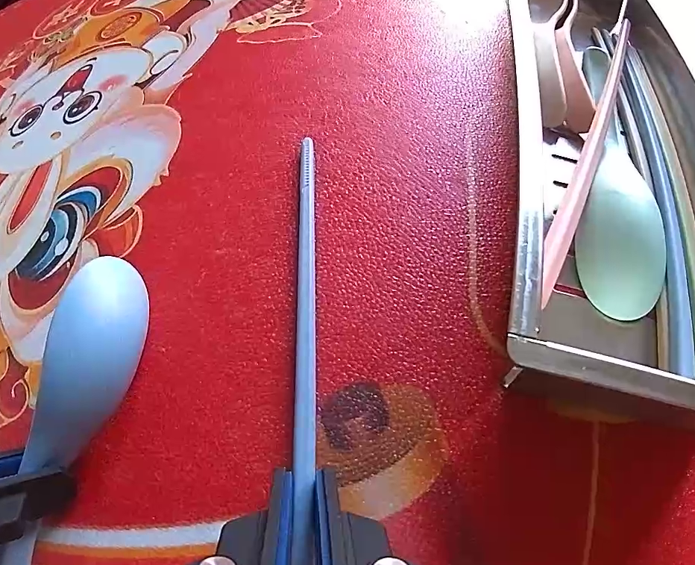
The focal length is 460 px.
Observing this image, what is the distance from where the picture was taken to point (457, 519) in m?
0.12

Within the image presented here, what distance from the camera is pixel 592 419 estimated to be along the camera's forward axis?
0.13 m

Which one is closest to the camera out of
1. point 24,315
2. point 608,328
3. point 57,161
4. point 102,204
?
point 608,328

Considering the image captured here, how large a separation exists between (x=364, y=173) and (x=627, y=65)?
175 millimetres

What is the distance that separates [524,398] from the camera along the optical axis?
0.13 metres

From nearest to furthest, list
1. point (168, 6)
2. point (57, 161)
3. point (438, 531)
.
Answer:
point (438, 531) < point (57, 161) < point (168, 6)

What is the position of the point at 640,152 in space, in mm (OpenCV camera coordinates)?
(133, -65, 173)

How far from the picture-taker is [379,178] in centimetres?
17.9

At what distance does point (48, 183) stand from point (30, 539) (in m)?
0.18

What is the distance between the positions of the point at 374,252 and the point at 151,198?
3.99 inches

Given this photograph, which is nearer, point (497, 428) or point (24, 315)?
point (497, 428)

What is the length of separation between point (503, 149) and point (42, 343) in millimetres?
207

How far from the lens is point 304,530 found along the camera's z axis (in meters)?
0.11

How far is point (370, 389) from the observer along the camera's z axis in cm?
13.8

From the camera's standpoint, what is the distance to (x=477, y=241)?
0.528ft

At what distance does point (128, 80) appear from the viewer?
24.1 cm

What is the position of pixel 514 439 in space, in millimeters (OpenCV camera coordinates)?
(51, 45, 126)

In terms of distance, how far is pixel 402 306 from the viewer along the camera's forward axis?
0.15 metres

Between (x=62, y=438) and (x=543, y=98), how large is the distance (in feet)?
0.75

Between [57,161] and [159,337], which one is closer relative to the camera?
[159,337]

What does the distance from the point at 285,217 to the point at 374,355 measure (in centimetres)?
6.5

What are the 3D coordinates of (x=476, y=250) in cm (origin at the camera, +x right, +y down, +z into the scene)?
(4.6, -1.2, 15.9)
